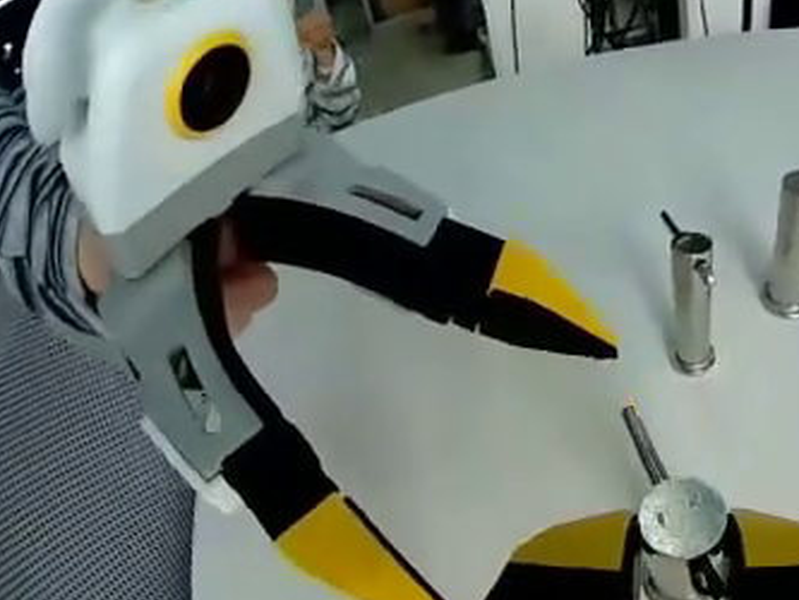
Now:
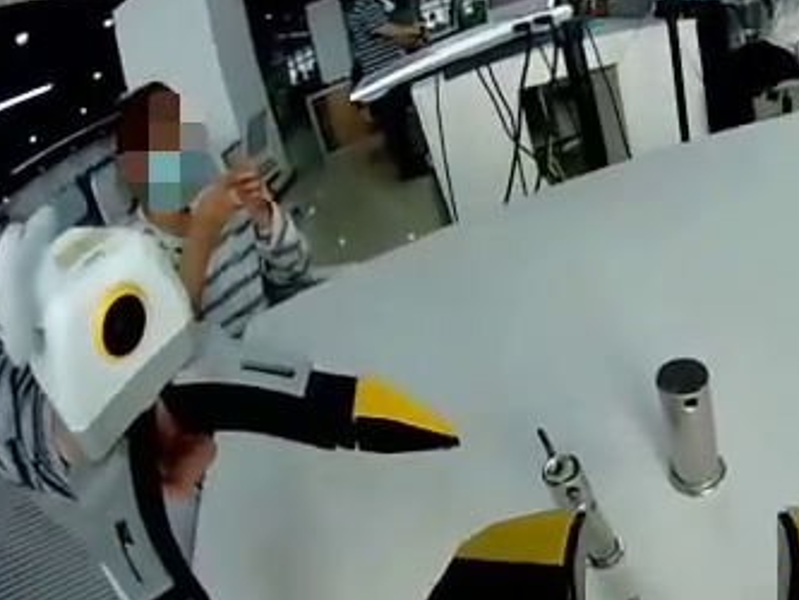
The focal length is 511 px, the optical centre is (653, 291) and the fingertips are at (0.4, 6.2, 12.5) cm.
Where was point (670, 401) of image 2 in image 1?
[792, 207]
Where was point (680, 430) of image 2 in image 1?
[791, 243]
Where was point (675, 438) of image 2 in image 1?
[782, 252]
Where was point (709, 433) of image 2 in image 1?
out of view
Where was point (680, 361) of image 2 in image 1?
out of view
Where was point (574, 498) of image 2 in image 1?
[701, 273]
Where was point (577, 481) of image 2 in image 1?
[706, 254]
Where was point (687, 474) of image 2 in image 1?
[781, 294]
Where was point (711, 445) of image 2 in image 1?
out of view
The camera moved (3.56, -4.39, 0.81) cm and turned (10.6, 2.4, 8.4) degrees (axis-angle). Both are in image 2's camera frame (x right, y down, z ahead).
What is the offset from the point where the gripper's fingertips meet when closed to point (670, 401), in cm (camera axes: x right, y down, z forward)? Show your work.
Match in image 1: (792, 207)
Lens distortion: small
Without the rotation = (792, 207) rotated by (-10.6, -2.4, -8.4) degrees = (761, 285)
Disparity in y = 285 - 401 = -116 px
Pixels from centre = 285 - 291 = -6 px
Depth = (focal length · move down - pixels from centre · move ahead) / disparity = (511 · (-4.39) - (-6) · 0.81) / (-116) = (-2243.29 - (-4.86)) / (-116) = -2238.43 / (-116) = 19.3 cm
Right of the camera = (x - centre x) · depth / focal length = (670 - 653) · 19.3 / 511 = 0.6 cm
Down from the camera = (y - centre y) · depth / focal length = (401 - 291) · 19.3 / 511 = 4.2 cm
Offset = (right, down, depth) - fingertips = (0.6, 4.2, 19.3) - (0.4, 6.2, 12.5) = (0.2, -2.0, 6.8) cm
Between the fingers? no
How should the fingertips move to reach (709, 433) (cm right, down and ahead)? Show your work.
Match in image 1: out of view, so can't triangulate
Depth by eye ≈ 19.6 cm
Right of the camera ≈ 2.2 cm
Down from the camera ≈ 5.6 cm
Offset = (right, down, depth) - fingertips = (2.2, 5.6, 19.6) - (0.4, 6.2, 12.5) = (1.8, -0.6, 7.1) cm
Between the fingers? no
